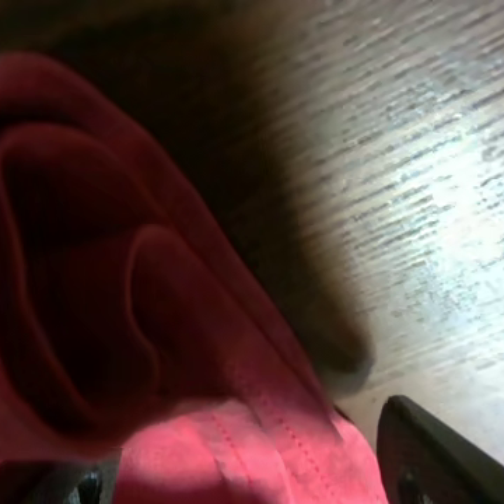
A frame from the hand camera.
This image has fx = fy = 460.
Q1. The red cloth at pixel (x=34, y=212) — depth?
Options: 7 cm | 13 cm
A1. 7 cm

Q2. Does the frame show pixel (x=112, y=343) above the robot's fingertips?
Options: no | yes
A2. yes

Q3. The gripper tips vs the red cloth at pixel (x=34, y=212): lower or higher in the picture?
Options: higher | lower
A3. lower

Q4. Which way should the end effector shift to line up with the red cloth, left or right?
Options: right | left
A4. left

